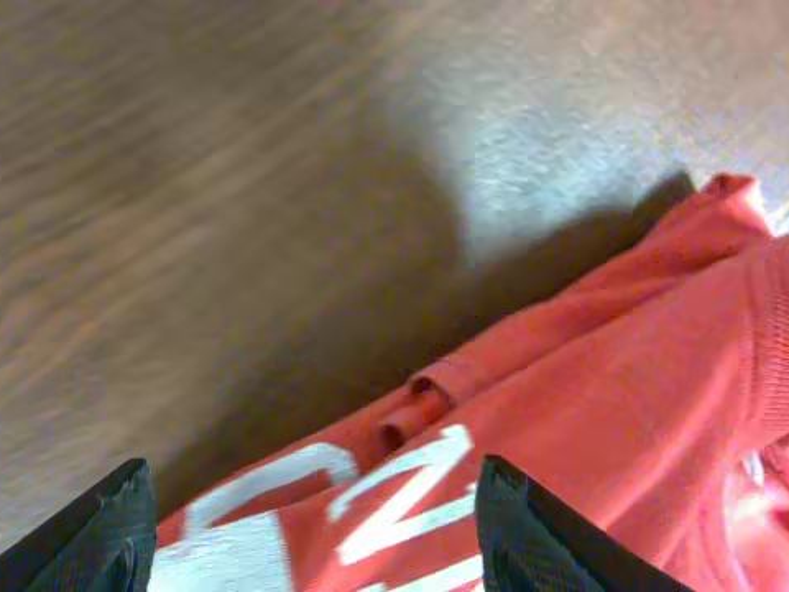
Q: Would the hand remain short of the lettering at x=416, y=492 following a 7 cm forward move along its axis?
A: No
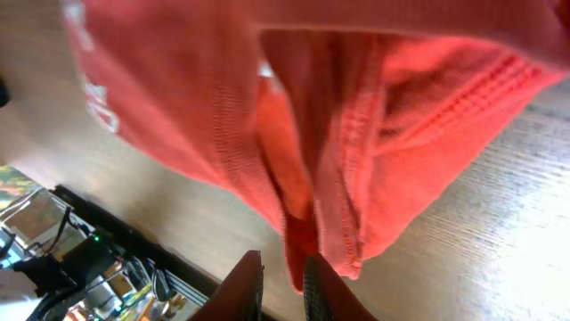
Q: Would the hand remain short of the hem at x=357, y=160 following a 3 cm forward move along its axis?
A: Yes
